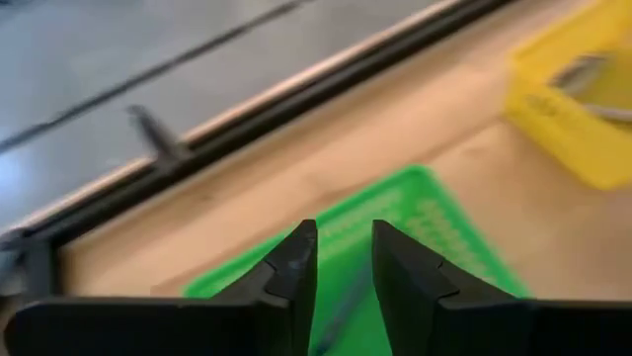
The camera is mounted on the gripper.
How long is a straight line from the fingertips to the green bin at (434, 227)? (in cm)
~9.7 centimetres
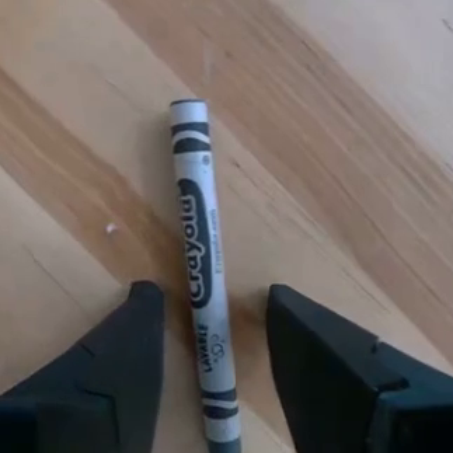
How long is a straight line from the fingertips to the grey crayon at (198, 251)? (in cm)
~1.7 centimetres
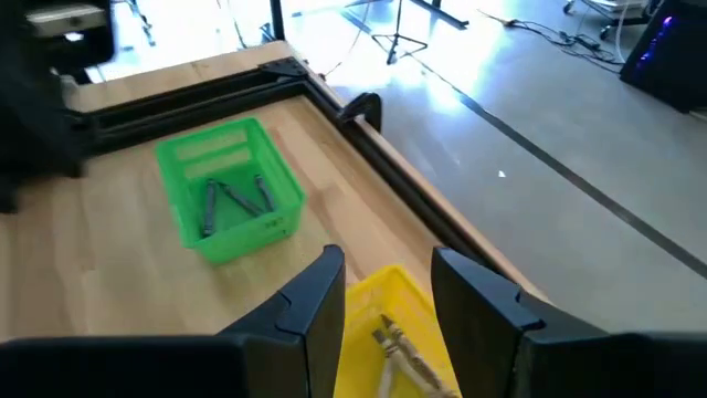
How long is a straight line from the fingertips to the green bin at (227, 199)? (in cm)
~33.4 centimetres
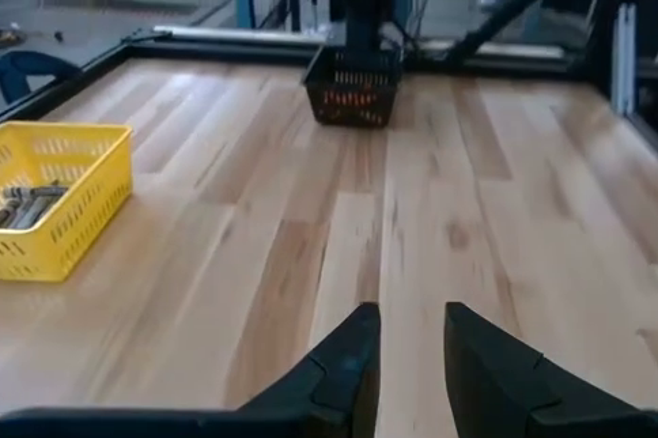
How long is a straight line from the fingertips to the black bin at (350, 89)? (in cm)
~43.3 centimetres
